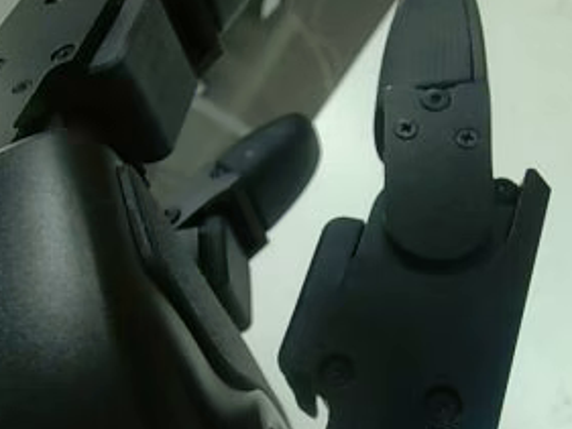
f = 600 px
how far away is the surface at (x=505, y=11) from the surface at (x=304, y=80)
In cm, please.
160.4 centimeters

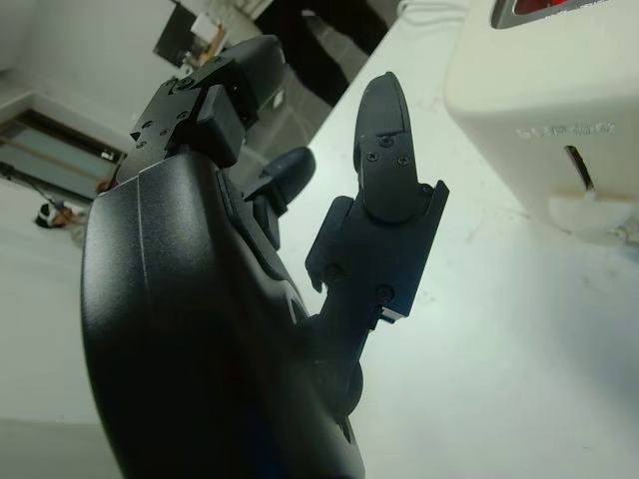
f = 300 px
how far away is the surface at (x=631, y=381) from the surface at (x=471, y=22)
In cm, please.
23.3 centimeters

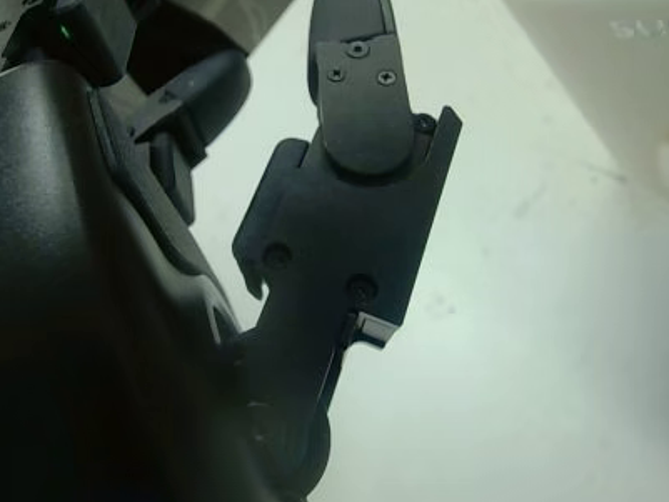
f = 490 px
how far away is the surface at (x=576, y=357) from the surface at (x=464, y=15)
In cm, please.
23.6 centimeters

